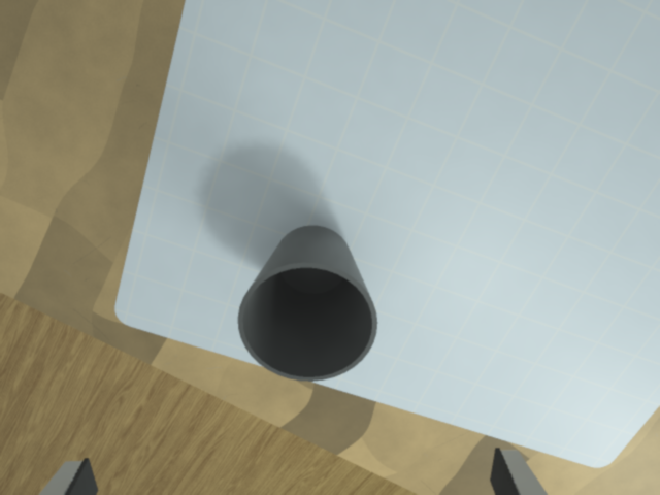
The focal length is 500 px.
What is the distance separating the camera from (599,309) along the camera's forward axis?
1.244 ft

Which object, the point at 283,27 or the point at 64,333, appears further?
the point at 64,333

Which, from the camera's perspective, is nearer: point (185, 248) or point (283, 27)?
point (283, 27)

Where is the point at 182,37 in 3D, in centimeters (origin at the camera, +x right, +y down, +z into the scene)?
(-9.0, -12.8, 30.2)

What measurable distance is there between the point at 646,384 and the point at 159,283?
1.309ft

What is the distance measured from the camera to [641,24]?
0.976ft

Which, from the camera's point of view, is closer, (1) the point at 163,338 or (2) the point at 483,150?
(2) the point at 483,150

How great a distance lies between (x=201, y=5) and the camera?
0.295m

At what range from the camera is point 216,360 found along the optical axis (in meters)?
0.401

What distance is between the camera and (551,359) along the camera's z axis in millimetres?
398

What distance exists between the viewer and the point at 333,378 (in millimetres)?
408

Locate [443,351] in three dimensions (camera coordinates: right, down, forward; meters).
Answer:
(0.091, 0.083, 0.396)

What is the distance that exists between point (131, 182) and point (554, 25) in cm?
28.8

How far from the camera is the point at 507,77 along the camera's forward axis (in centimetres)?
31.0

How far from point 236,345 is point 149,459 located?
52.68 inches

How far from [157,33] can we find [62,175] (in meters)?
0.118

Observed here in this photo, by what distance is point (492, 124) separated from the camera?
322 mm
